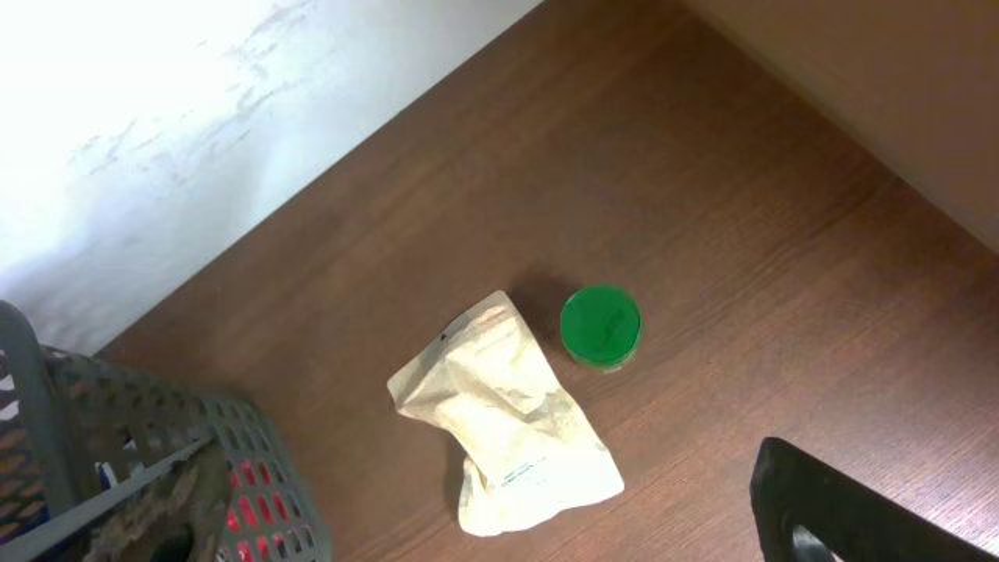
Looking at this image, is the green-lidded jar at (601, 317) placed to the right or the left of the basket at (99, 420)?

right

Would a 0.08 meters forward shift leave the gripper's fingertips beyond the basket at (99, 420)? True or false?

false

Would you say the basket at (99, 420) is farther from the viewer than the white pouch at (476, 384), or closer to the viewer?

closer

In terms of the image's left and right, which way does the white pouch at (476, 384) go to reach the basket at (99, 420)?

left

